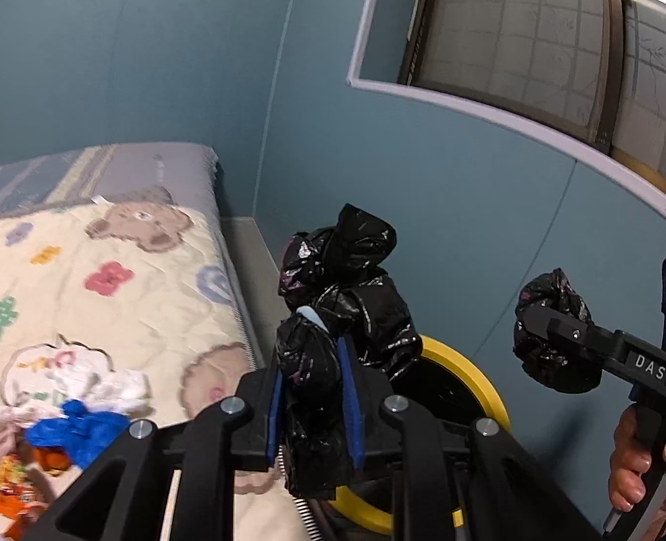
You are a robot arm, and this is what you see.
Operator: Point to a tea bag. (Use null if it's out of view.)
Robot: null
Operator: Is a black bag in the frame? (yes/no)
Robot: Yes.
